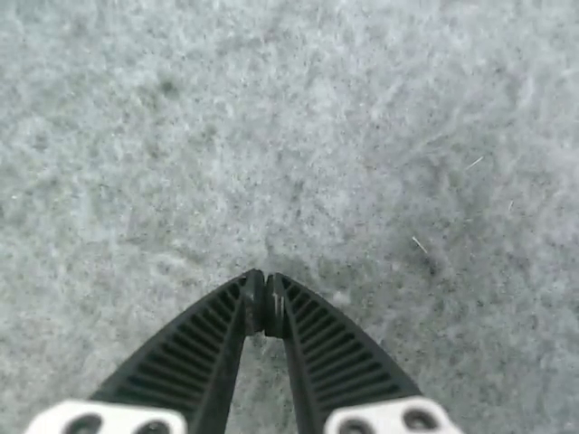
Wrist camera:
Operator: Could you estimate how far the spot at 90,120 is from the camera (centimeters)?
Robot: The spot at 90,120 sits about 12.6 cm away.
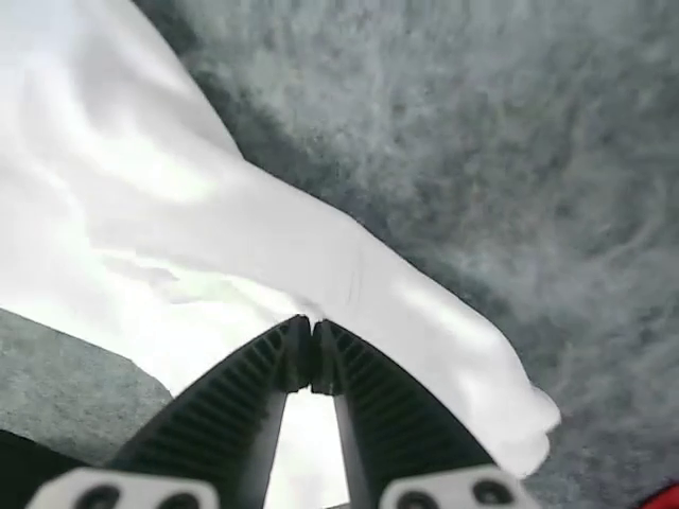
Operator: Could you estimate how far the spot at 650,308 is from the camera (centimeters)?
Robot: The spot at 650,308 sits about 15.3 cm away.
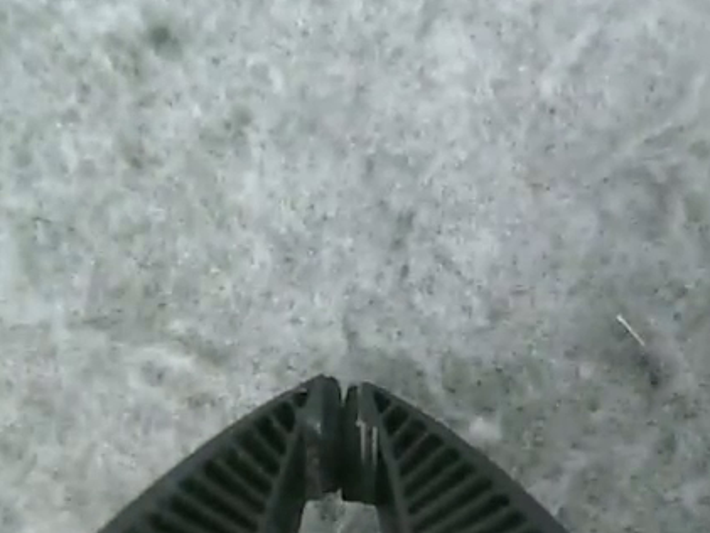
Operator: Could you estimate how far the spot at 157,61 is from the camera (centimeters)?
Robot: The spot at 157,61 sits about 13.4 cm away.
